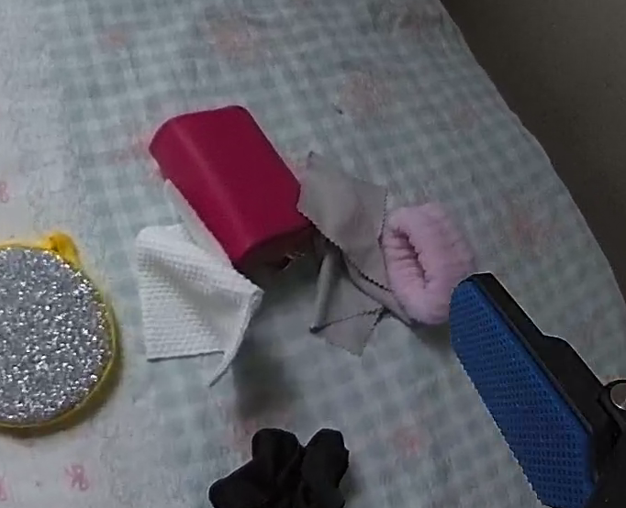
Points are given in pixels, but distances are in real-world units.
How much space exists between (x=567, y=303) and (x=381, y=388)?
177 mm

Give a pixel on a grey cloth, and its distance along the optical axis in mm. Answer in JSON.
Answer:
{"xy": [342, 249], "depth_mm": 354}

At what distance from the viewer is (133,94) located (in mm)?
371

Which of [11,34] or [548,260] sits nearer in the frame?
[11,34]

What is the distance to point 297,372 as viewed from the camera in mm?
348

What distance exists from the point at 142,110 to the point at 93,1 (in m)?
0.11

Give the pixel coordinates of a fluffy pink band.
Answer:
[415,264]

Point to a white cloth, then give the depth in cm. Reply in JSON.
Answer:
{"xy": [191, 304], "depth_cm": 33.3}

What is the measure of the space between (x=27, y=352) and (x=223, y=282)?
118 millimetres

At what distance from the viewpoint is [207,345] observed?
1.102 feet

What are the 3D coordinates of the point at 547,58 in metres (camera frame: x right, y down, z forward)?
(0.288, -0.214, 0.607)

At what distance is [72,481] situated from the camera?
0.936ft

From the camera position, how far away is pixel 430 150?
1.425ft

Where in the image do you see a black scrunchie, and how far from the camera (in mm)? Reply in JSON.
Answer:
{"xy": [283, 476], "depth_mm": 293}

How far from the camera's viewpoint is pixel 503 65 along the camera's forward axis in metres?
0.67

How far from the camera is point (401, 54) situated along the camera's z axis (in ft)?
1.52

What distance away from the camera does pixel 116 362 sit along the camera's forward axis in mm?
316

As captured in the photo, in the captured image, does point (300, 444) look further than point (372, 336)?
No

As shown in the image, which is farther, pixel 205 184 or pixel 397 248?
pixel 397 248

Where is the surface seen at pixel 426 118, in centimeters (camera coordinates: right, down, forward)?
(9.4, -10.6, 44.4)

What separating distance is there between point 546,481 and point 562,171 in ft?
2.09

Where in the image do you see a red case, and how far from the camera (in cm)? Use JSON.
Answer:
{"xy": [229, 195], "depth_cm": 32.1}
